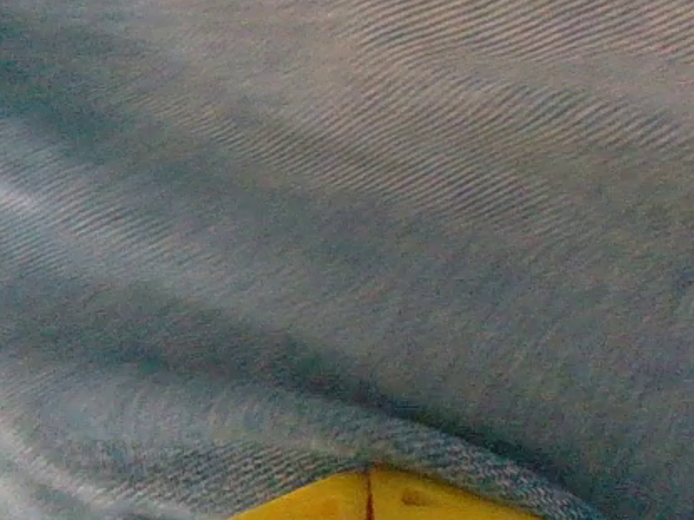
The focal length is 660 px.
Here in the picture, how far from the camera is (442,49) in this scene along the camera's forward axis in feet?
0.326

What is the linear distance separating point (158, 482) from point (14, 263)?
0.182ft

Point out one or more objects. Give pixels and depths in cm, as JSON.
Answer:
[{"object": "jeans", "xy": [412, 186], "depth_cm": 10.6}]

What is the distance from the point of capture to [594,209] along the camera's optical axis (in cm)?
9.7

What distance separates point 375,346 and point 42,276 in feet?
0.231

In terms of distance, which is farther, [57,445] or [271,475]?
[57,445]

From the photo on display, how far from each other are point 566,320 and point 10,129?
0.364 feet

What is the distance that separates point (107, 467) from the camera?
4.67 inches

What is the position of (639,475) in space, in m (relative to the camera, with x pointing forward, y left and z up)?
(0.093, -0.042, -0.031)

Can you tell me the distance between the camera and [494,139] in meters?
0.099

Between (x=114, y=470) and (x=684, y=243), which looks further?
(x=114, y=470)

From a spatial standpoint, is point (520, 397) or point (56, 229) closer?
point (520, 397)

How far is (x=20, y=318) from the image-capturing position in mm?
135

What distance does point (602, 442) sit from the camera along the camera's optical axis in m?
0.095

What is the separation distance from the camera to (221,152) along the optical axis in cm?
11.9

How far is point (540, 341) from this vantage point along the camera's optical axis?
0.330ft

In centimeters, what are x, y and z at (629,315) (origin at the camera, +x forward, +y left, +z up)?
(9.7, -4.2, -0.8)
